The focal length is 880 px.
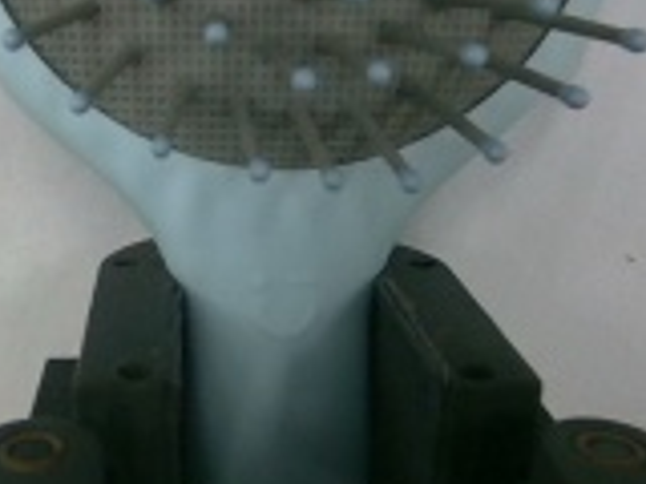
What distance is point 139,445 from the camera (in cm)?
7.3

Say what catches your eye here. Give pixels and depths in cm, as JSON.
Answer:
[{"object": "hairbrush", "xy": [276, 268], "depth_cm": 8.6}]

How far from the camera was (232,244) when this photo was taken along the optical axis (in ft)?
0.280

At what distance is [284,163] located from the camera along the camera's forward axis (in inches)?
3.32

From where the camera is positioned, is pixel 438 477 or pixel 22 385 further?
pixel 22 385

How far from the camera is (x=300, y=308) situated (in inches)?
3.41

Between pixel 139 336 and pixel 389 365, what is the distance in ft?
0.079

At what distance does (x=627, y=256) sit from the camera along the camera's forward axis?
11.6 centimetres

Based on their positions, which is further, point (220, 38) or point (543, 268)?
point (543, 268)

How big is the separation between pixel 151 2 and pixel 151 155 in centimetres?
1.4

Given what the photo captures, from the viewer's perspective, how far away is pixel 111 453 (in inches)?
2.85

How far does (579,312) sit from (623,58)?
1.25 inches

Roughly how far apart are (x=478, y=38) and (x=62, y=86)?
1.52 inches

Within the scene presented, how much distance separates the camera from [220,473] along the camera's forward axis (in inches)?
3.45

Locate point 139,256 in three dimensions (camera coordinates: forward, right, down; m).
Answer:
(0.100, -0.022, 0.002)

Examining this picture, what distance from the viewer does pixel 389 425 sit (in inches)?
3.34

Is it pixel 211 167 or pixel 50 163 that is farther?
pixel 50 163

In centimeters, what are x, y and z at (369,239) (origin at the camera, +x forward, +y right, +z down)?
(8.8, 0.4, 0.0)
